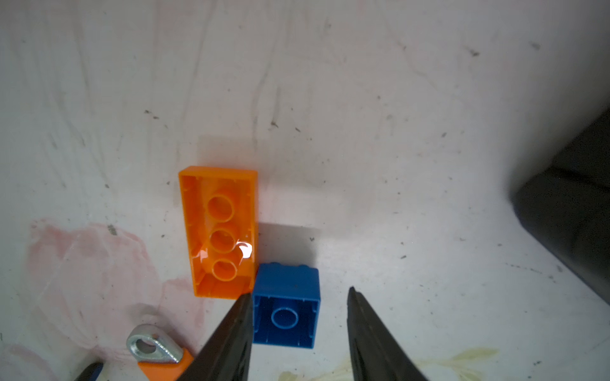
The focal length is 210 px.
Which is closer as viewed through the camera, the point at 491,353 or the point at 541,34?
the point at 541,34

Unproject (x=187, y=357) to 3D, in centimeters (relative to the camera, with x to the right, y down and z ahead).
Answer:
(-7.3, 10.4, 13.8)

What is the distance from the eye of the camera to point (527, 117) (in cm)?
9.0

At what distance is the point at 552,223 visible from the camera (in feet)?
0.27

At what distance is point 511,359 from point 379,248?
125 millimetres

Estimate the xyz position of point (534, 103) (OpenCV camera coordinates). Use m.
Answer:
(0.097, -0.032, 0.088)

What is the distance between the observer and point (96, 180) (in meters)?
0.10

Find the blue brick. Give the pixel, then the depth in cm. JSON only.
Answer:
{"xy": [286, 316], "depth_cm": 10.5}

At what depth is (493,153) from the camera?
9.6cm

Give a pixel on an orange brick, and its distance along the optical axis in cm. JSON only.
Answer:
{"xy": [220, 230], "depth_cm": 9.5}

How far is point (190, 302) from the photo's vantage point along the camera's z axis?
13.1 centimetres

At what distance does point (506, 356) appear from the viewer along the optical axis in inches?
5.48

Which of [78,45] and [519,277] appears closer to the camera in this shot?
[78,45]

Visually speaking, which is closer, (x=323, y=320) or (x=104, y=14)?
(x=104, y=14)

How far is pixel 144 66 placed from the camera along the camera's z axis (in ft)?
0.29

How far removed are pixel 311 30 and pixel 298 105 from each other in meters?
0.03

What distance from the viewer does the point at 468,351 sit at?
0.455 feet

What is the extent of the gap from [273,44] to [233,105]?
1.10 inches
